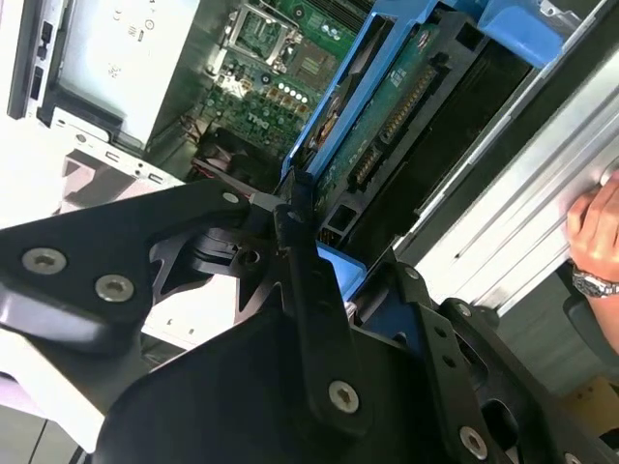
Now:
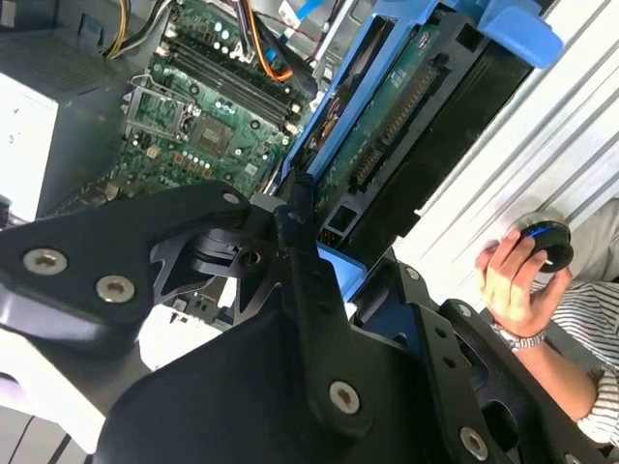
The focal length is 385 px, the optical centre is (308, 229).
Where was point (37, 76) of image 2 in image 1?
out of view
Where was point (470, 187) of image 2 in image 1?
[571, 123]
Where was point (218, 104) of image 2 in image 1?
[325, 28]
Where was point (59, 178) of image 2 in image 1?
[173, 92]
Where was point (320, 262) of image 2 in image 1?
on the gripper
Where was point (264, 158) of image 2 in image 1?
hidden
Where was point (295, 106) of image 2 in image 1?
hidden
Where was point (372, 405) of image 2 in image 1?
on the gripper
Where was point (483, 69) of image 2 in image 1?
moved
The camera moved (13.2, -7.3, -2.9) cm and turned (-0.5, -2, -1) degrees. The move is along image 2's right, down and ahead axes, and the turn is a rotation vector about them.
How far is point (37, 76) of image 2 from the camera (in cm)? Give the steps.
Match in image 1: out of view, so can't triangulate
Depth by eye ≈ 30.2 cm
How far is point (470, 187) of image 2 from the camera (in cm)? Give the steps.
Match in image 1: (571, 123)
Lens distortion: small
With the camera's turn undone = (571, 123) rotated by (0.5, 2, 1) degrees = (594, 122)
Disparity in x = 594 - 470 = 124 px
Pixels from centre = 594 - 308 = 286 px
Depth = (focal length * move right - pixels from centre * move ahead) / disparity = (385 * 13.2 - 286 * (-2.9)) / 124 = (5082 - (-829.4)) / 124 = 5911.4 / 124 = 47.7 cm
